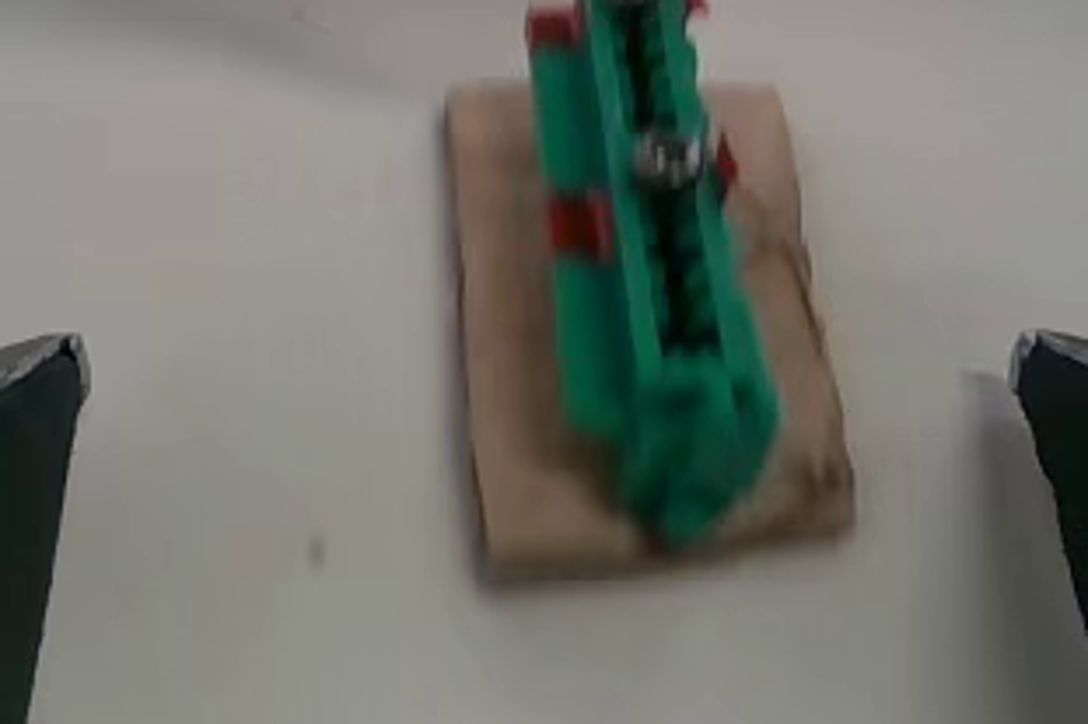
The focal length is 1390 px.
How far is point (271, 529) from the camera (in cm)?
9.8
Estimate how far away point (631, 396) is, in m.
0.092
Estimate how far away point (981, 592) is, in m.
0.095
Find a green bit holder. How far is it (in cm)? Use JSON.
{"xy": [666, 379], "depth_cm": 9.0}
